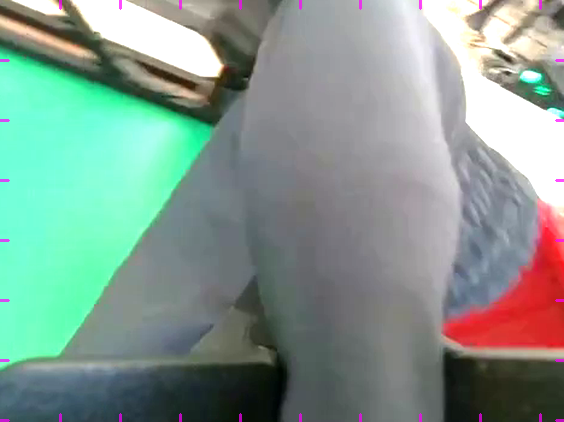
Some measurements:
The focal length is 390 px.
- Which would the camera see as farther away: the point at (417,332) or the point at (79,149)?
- the point at (79,149)
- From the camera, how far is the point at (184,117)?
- approximately 50.8 centimetres
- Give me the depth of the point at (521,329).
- approximately 31.8 centimetres
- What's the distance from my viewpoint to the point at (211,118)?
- approximately 51.8 centimetres
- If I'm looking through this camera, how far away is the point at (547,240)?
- approximately 32.5 centimetres
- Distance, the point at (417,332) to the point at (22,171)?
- approximately 42.0 centimetres
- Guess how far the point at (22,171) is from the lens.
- approximately 37.1 centimetres
